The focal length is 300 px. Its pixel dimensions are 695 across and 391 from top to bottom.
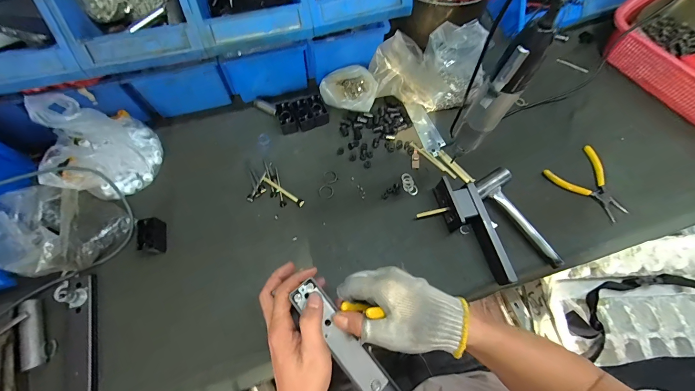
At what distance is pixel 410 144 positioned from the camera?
56.6cm

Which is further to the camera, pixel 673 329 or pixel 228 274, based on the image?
pixel 673 329

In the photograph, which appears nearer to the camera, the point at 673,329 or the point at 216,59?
the point at 216,59

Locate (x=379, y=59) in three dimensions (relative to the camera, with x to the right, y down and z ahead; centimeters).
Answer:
(6.0, -25.7, 56.6)

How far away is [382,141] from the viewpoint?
56.5 cm

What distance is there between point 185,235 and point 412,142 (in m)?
0.434

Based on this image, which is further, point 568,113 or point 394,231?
point 568,113

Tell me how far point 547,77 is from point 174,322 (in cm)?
86.7

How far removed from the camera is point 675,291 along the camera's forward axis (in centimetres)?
61.2

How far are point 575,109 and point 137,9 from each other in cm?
76.1

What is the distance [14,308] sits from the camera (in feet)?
1.397

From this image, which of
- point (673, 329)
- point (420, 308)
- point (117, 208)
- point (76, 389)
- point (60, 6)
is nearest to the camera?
point (420, 308)

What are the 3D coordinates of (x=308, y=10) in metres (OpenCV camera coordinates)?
(-0.055, -0.257, 0.416)

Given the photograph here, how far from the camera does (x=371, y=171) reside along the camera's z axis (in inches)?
21.39

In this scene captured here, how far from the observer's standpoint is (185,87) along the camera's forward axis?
52.4cm

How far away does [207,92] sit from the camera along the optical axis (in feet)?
1.785

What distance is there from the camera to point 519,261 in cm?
48.8

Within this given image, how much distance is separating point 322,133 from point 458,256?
327 millimetres

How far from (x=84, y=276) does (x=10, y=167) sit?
0.697 ft

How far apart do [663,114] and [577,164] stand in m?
0.223

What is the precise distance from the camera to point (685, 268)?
24.45 inches

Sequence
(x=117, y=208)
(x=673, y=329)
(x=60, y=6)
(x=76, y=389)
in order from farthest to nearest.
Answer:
(x=673, y=329), (x=117, y=208), (x=76, y=389), (x=60, y=6)

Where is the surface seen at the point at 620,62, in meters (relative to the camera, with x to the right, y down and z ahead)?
(0.574, -0.280, 0.629)
